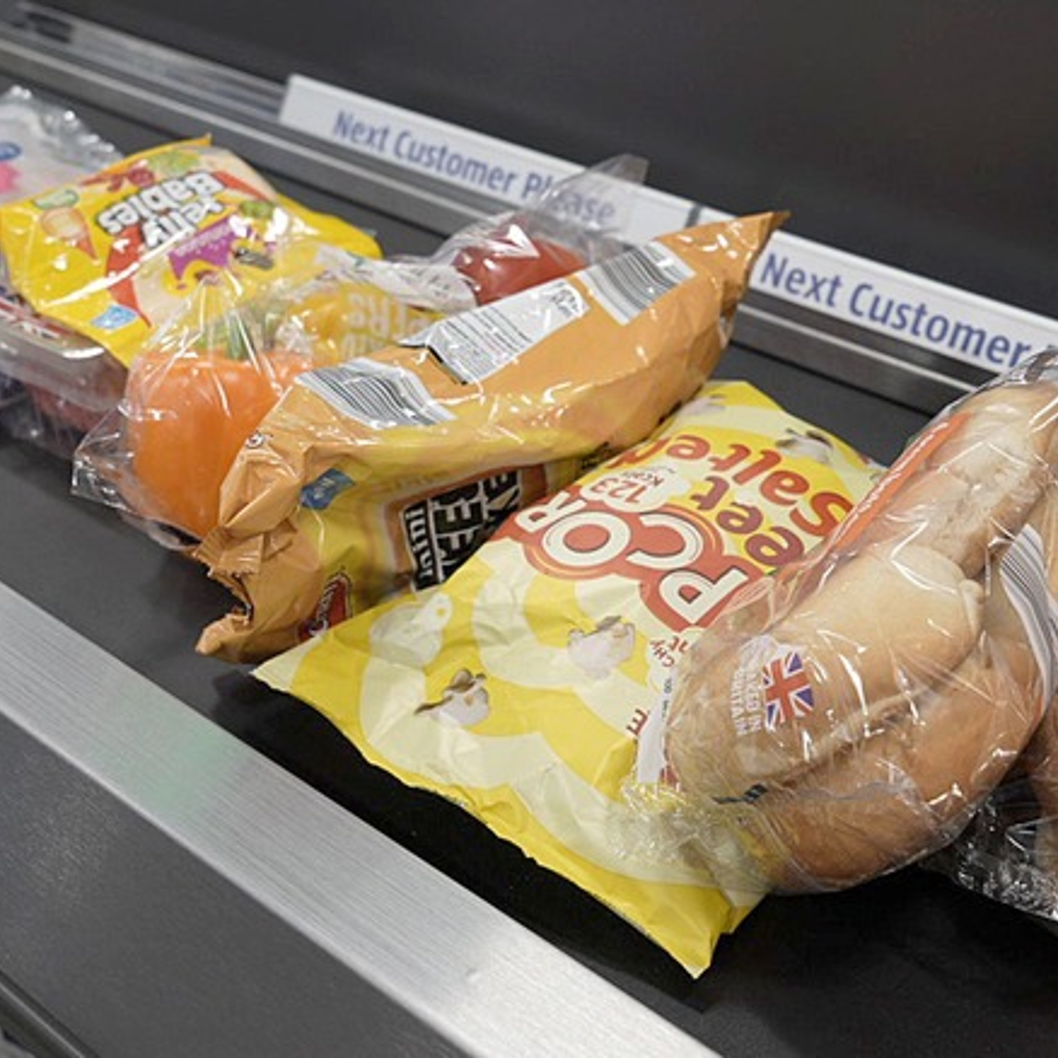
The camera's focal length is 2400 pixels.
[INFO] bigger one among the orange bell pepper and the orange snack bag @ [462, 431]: the orange snack bag
